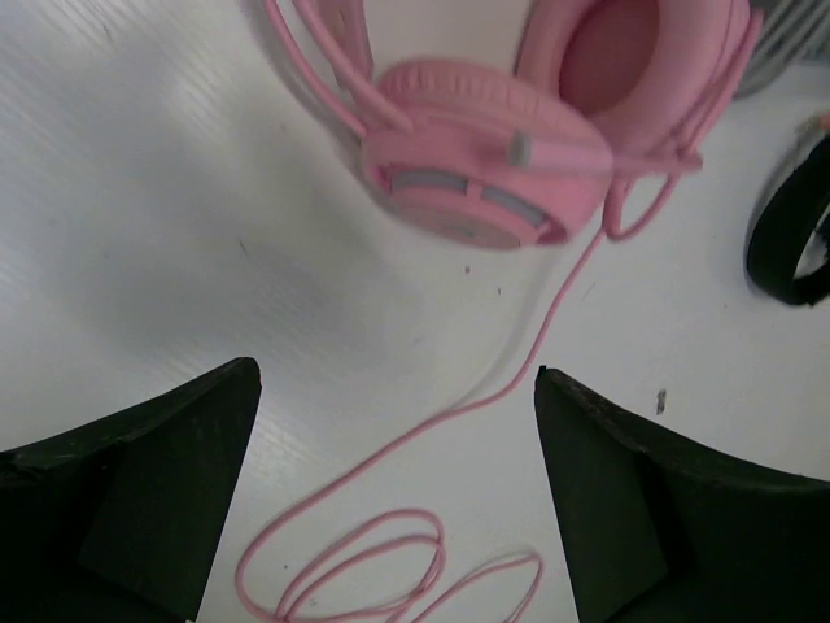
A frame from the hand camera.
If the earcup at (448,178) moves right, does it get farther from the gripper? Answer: yes
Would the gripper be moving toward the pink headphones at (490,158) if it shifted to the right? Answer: yes
